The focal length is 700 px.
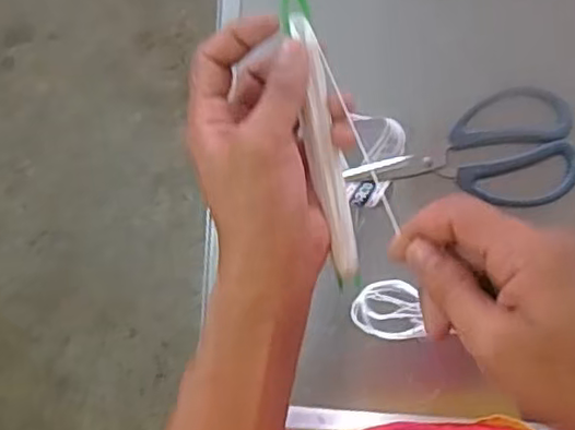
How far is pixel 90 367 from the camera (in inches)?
57.94

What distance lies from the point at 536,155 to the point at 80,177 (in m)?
1.189

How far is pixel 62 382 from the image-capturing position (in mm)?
1448

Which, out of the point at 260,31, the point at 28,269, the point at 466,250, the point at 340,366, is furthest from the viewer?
the point at 28,269

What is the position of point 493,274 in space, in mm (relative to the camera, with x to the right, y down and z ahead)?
(95, 28, 317)

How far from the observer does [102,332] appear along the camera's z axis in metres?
1.487

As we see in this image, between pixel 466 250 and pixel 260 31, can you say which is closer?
pixel 466 250

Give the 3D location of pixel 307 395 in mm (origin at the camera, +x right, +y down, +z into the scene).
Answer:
(26, 232, 895)

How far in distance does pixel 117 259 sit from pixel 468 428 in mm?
1177

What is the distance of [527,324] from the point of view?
29.7 cm

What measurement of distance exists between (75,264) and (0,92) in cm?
40.0

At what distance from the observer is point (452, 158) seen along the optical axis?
1.806ft

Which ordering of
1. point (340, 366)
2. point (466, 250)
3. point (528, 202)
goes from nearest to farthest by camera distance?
point (466, 250) < point (528, 202) < point (340, 366)

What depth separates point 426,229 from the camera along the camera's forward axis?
1.091ft

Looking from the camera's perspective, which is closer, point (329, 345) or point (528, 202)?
point (528, 202)

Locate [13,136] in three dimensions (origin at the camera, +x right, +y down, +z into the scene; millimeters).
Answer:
(-573, -164, 1518)

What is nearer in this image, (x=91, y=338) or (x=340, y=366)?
(x=340, y=366)

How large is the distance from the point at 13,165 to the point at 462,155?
1.204 m

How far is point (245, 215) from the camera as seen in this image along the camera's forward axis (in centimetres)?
34.8

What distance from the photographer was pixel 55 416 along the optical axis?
57.00 inches

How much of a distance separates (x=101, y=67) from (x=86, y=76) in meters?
0.036

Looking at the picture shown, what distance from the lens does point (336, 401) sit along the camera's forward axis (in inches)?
35.30

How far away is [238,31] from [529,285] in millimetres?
200
